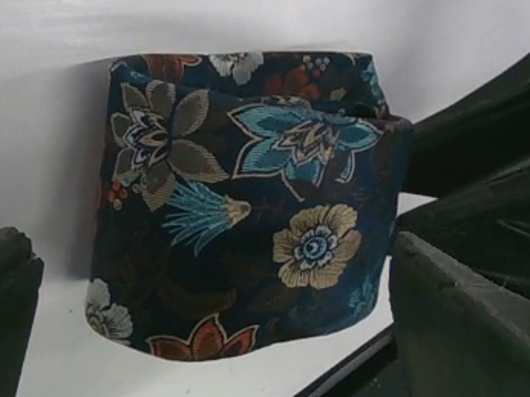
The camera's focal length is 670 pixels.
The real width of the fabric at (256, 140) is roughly 8 cm.
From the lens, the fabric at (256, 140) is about 15 cm away.
